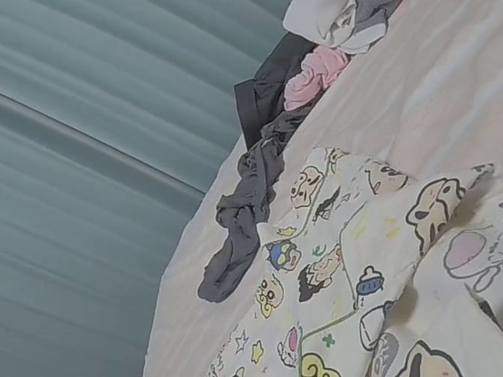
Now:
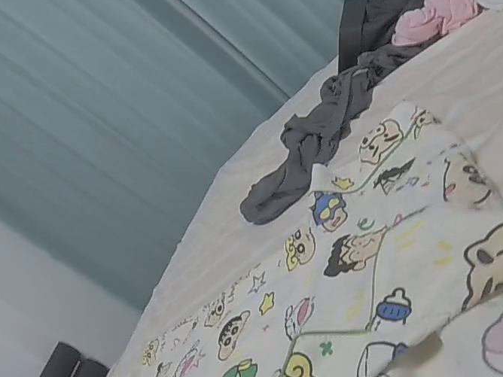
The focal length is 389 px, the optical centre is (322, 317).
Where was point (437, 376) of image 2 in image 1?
[423, 317]
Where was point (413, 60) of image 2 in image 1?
[308, 117]
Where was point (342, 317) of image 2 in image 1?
[329, 318]
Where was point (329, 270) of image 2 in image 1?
[302, 297]
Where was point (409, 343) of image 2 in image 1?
[392, 299]
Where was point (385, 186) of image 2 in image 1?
[324, 215]
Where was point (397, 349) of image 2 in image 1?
[385, 308]
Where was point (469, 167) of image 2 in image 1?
[385, 168]
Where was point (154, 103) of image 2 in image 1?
[81, 235]
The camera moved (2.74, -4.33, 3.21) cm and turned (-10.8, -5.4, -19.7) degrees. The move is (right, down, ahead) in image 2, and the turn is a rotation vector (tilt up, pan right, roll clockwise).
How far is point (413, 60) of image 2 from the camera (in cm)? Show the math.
Same point in image 1: (308, 117)
Lens distortion: too large to triangulate
Estimated depth ≈ 47.6 cm
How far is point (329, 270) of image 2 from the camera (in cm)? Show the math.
Same point in image 1: (302, 297)
Lens distortion: small
Without the rotation = (302, 297) rotated by (10.8, 5.4, 19.7) degrees = (359, 224)
Disparity in y = 224 - 270 = -46 px
Pixels from centre = 224 - 317 = -93 px
Depth = (focal length * move down - pixels from centre * move ahead) / disparity = (389 * (-4.33) - (-93) * 3.21) / (-46) = (-1684.37 - (-298.53)) / (-46) = -1385.84 / (-46) = 30.1 cm
